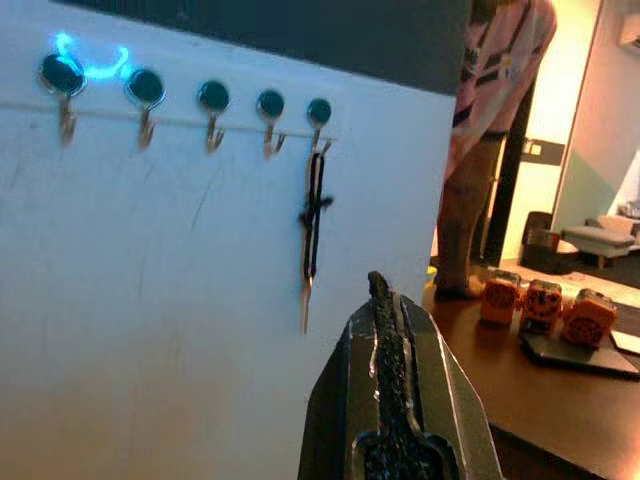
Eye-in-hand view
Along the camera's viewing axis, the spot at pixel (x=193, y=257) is 29.2 centimeters out.
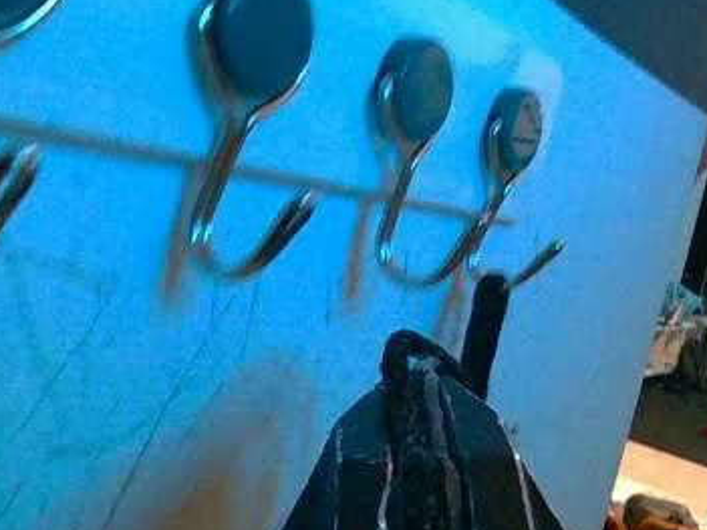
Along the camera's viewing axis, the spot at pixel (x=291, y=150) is 12.7 centimeters out.
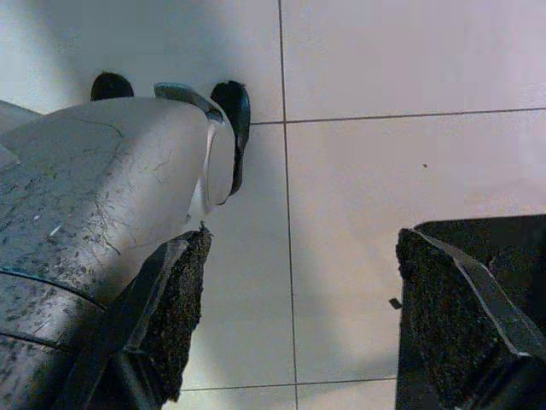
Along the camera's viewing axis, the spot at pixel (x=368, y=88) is 60.4 centimeters out.
